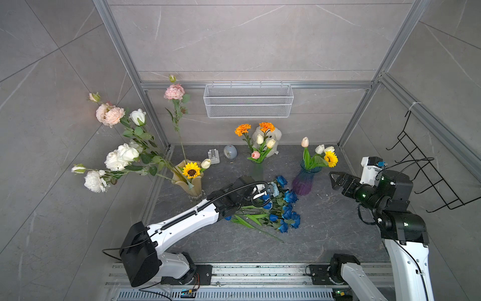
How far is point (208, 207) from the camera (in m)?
0.521
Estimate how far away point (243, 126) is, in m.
0.810
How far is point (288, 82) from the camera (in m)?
0.924
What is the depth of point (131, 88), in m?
0.901
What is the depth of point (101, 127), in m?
0.715
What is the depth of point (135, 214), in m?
0.904
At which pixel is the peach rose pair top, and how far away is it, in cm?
(108, 114), 62.5 cm
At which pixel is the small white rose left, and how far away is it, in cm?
(93, 180), 52.6 cm
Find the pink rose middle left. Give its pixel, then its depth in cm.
(174, 91), 74.8 cm
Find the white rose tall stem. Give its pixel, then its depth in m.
(138, 116), 0.702 m
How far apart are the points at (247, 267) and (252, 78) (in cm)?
88.1
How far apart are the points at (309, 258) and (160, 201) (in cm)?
77.9
